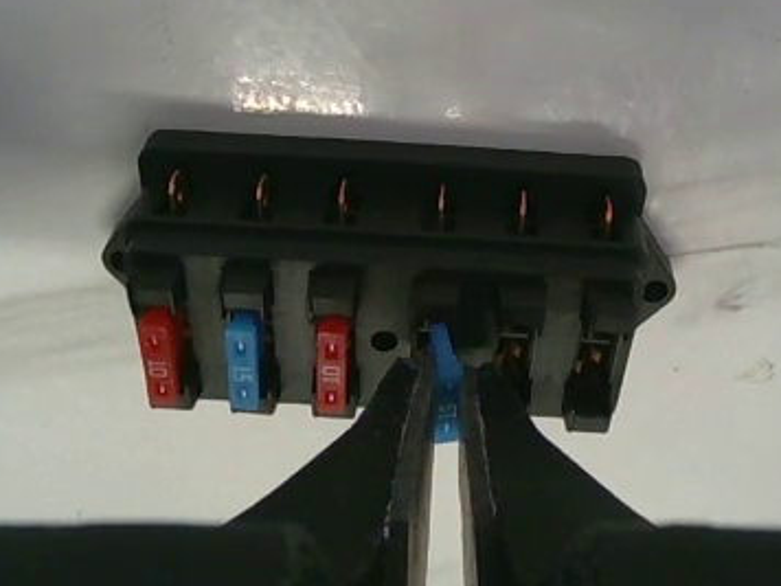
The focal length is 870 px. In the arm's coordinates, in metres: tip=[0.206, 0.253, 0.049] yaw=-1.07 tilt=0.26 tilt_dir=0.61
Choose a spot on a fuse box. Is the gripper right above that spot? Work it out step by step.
Fuse box: pixel (393, 271)
Spot straight below the gripper: (432, 352)
Error right in the image: about -0.006 m
Error up in the image: about 0.015 m
Image right, in the arm's axes = (cos(yaw), sin(yaw)) = (cos(-1.07), sin(-1.07)) = (0.480, -0.877)
Image up, in the arm's axes = (-sin(yaw), cos(yaw)) = (0.877, 0.480)
Move = error right * image right + error up * image up = -0.006 * (0.480, -0.877) + 0.015 * (0.877, 0.480) = (0.010, 0.012) m
New position = tip + move = (0.206, 0.253) + (0.010, 0.012) = (0.216, 0.265) m
Length of the move = sqrt(0.010^2 + 0.012^2) = 0.016 m
Lined up (within 0.02 m)? 0.016 < 0.02, so yes
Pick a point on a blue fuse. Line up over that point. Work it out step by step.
Blue fuse: pixel (442, 367)
Spot straight below the gripper: (432, 352)
Error right in the image: about 0.003 m
Error up in the image: about 0.008 m
Image right, in the arm's axes = (cos(yaw), sin(yaw)) = (cos(-1.07), sin(-1.07)) = (0.480, -0.877)
Image up, in the arm's axes = (-sin(yaw), cos(yaw)) = (0.877, 0.480)
Move = error right * image right + error up * image up = 0.003 * (0.480, -0.877) + 0.008 * (0.877, 0.480) = (0.008, 0.001) m
New position = tip + move = (0.206, 0.253) + (0.008, 0.001) = (0.214, 0.254) m
Length of the move = sqrt(0.008^2 + 0.001^2) = 0.008 m
Lined up already (within 0.02 m)? 0.008 < 0.02, so yes
